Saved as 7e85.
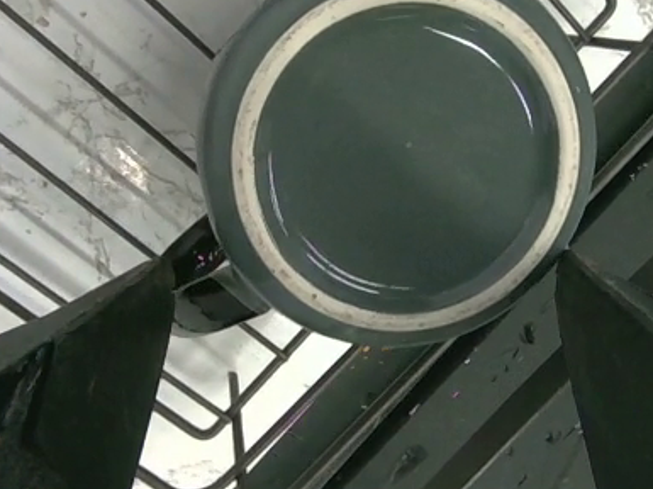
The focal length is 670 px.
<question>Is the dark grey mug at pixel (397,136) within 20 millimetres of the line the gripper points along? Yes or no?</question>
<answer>no</answer>
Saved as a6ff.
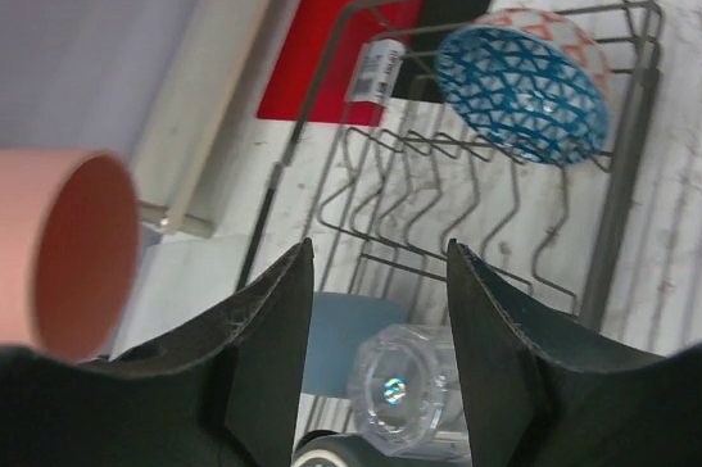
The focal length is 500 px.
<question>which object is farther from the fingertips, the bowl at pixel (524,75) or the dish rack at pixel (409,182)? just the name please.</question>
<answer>the dish rack</answer>
